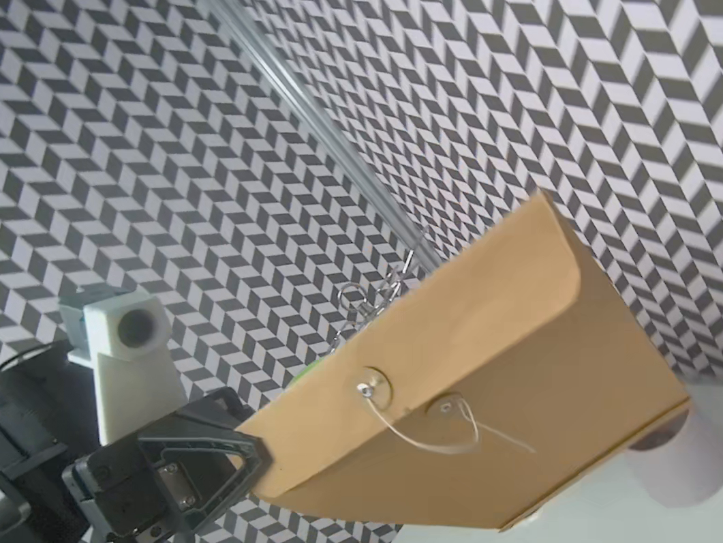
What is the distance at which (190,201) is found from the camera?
793 millimetres

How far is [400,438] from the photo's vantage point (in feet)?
0.774

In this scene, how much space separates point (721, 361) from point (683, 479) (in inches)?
7.28

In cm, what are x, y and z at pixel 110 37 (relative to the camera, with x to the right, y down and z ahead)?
(-32.5, -29.0, 77.8)

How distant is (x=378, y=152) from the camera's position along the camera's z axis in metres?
0.800

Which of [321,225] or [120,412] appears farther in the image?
[321,225]

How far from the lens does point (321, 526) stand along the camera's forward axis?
805 mm

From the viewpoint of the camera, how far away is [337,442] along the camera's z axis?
0.797ft

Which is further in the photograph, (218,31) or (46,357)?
(218,31)

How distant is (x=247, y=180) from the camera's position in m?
0.818

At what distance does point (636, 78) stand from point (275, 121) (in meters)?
0.591

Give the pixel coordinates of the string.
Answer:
[452,449]

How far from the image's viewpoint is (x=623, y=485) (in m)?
0.465

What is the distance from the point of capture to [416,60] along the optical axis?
588 mm

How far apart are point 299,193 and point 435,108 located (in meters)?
0.309

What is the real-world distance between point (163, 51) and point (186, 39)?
37mm

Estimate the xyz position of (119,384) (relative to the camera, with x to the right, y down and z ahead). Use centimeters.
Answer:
(-13.6, 6.4, 30.6)
